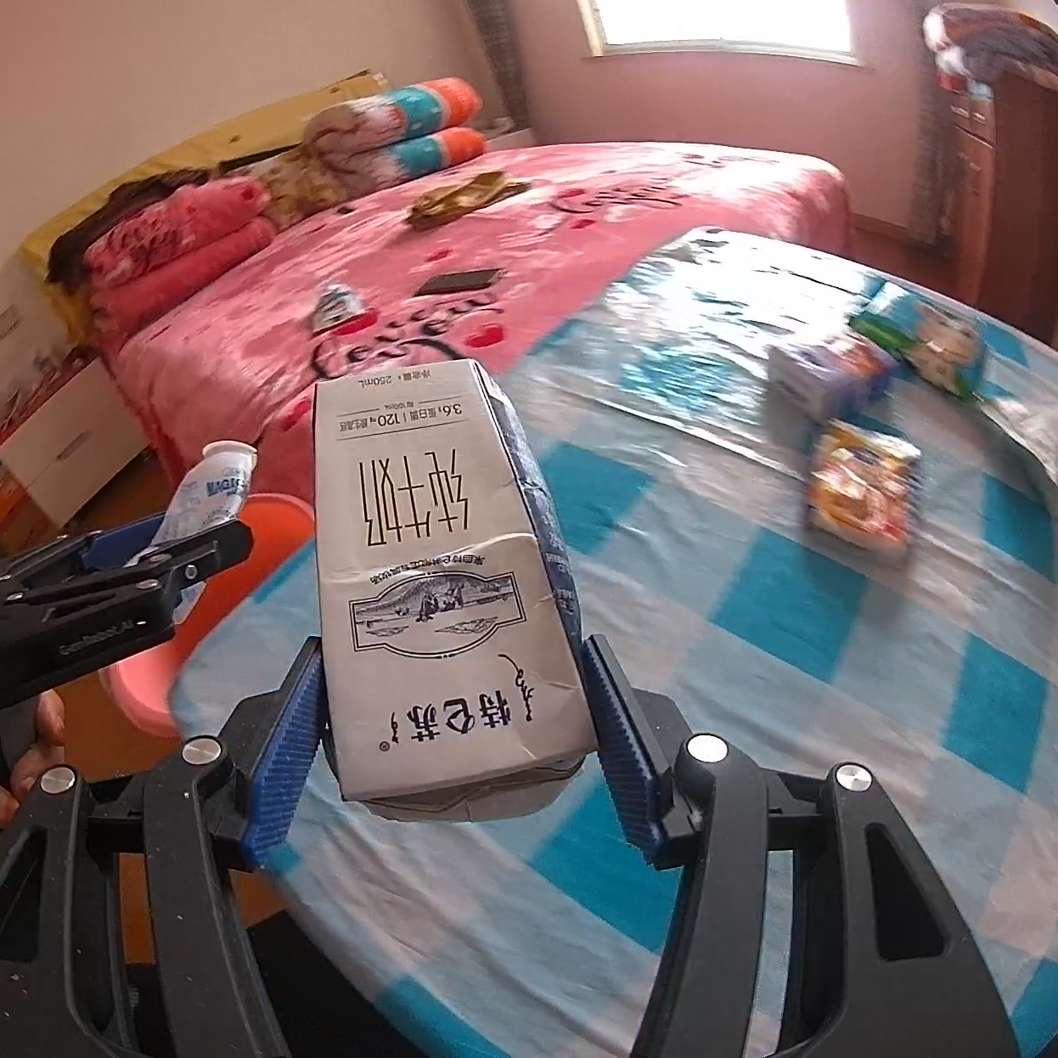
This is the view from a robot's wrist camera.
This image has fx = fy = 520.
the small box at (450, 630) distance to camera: 10.3 centimetres.
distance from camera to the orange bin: 44.2 centimetres.
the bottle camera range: 22.1 centimetres.
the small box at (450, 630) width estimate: 5.5 centimetres.
